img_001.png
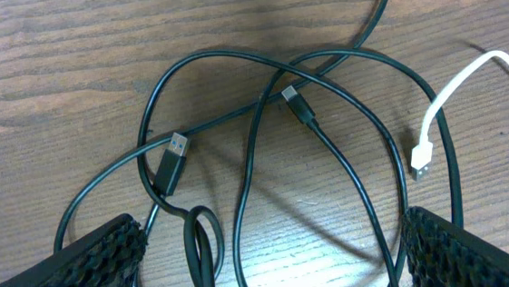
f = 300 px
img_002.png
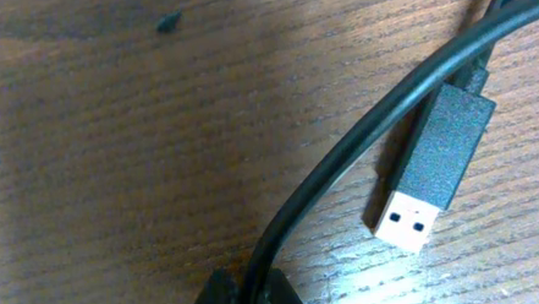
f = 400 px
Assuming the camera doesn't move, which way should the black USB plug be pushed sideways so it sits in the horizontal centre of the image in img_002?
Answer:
left
